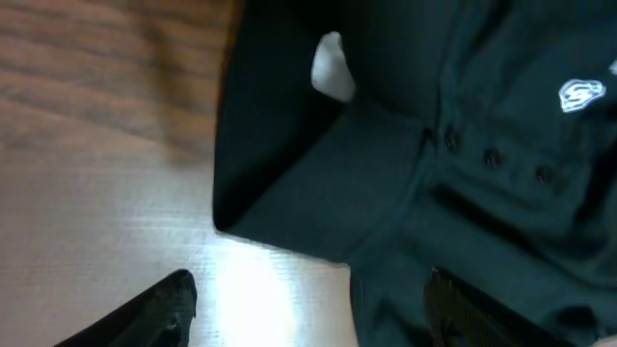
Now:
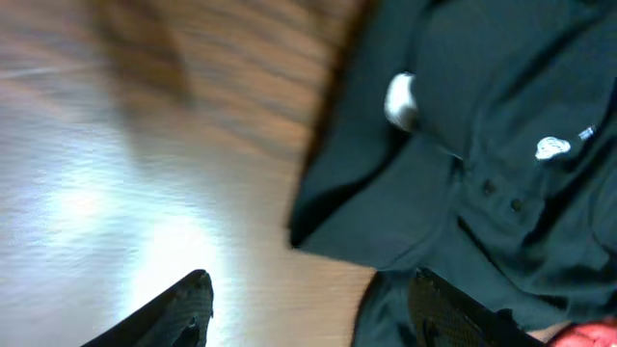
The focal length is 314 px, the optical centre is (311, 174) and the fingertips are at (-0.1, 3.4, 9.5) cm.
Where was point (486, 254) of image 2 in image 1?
[515, 240]
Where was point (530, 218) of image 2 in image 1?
[572, 186]
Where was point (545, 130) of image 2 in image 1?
[561, 72]
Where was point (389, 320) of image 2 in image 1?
[393, 319]
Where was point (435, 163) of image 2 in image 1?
[395, 136]
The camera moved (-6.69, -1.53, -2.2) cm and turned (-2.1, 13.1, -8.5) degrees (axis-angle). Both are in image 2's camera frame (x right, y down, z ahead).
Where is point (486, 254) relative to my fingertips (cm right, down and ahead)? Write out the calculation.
Match in image 1: (515, 240)
Lens distortion: small
Without the rotation = (515, 240) rotated by (2.1, -13.1, 8.5) degrees = (414, 243)
Shift in x = 414 - 486 = -72 px
Pixels from centre = 414 - 311 = 103 px
Depth = (focal length · move right - pixels from centre · move ahead) / shift = (314 · (-6.69) - 103 · (-2.2)) / (-72) = (-2100.66 - (-226.6)) / (-72) = -1874.06 / (-72) = 26.0 cm
Right of the camera ≈ 14.6 cm
Down from the camera ≈ 6.8 cm
From the fingertips = (right, down, depth) - fingertips = (14.6, 6.8, 26.0) - (-0.1, 3.4, 9.5) = (14.7, 3.4, 16.5) cm
If I closed now, would that point be between the fingertips? no
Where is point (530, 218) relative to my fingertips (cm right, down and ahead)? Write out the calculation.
Match in image 1: (572, 186)
Lens distortion: small
Without the rotation = (572, 186) rotated by (2.1, -13.1, 8.5) degrees = (465, 202)
Shift in x = 465 - 530 = -65 px
Pixels from centre = 465 - 311 = 154 px
Depth = (focal length · move right - pixels from centre · move ahead) / shift = (314 · (-6.69) - 154 · (-2.2)) / (-65) = (-2100.66 - (-338.8)) / (-65) = -1761.86 / (-65) = 27.1 cm
Right of the camera ≈ 19.2 cm
Down from the camera ≈ 3.9 cm
From the fingertips = (right, down, depth) - fingertips = (19.2, 3.9, 27.1) - (-0.1, 3.4, 9.5) = (19.3, 0.5, 17.6) cm
If I closed now, would that point be between the fingertips? no
